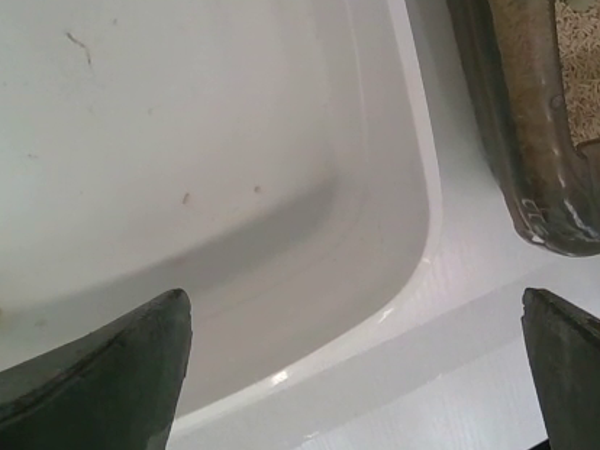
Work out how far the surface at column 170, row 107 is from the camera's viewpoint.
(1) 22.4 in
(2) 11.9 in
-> (2) 11.9 in
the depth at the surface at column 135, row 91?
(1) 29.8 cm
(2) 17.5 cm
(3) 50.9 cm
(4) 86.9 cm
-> (1) 29.8 cm
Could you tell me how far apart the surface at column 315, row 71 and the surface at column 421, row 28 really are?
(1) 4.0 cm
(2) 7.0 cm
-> (2) 7.0 cm
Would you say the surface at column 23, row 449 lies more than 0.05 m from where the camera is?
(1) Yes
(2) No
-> (1) Yes
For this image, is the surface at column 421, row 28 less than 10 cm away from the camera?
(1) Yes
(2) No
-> (2) No
